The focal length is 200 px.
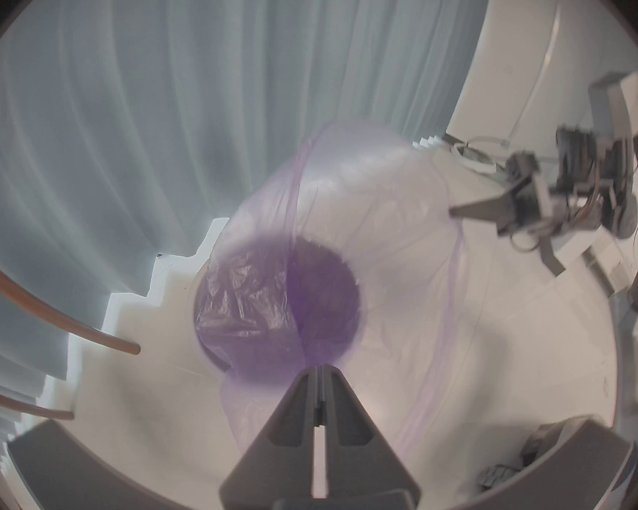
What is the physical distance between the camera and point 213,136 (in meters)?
0.39

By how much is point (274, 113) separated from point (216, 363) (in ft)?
1.97

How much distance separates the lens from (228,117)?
34.8 centimetres

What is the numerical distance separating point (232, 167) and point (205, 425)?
1.981 ft

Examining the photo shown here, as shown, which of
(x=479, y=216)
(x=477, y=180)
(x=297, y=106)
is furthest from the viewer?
(x=477, y=180)

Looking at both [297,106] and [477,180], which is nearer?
[297,106]

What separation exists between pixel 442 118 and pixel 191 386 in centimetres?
222.0

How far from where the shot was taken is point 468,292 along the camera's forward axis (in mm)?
535

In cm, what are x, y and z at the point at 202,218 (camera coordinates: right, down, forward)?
(-32.9, -10.7, 49.8)

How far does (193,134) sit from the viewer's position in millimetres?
367

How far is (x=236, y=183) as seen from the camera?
1.606ft

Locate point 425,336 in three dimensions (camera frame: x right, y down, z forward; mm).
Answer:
(277, 206, 442)

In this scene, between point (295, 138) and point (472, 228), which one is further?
point (472, 228)

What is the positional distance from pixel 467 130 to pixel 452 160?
594mm

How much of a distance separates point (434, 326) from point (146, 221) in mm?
787

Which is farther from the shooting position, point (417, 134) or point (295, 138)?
point (417, 134)

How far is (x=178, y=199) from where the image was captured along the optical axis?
0.38m

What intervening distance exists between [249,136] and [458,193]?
3.667ft

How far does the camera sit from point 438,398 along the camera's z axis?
0.34m

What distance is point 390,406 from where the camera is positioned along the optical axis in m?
0.34

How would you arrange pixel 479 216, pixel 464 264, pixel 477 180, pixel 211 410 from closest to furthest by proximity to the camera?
pixel 479 216, pixel 211 410, pixel 464 264, pixel 477 180

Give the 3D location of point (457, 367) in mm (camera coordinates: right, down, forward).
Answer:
(357, 280, 386)

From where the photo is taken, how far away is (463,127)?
1.46 metres
